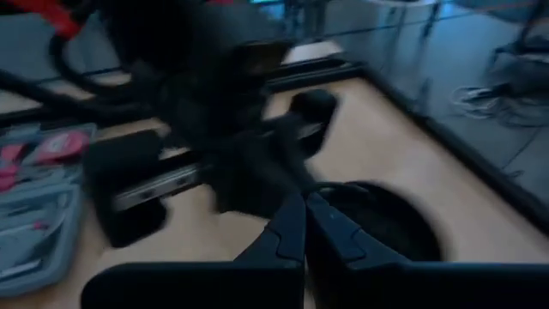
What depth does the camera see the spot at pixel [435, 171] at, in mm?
393 mm
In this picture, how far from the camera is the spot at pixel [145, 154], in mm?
138 mm
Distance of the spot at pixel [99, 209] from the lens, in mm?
130 mm
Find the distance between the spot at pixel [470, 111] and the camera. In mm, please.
1847 mm
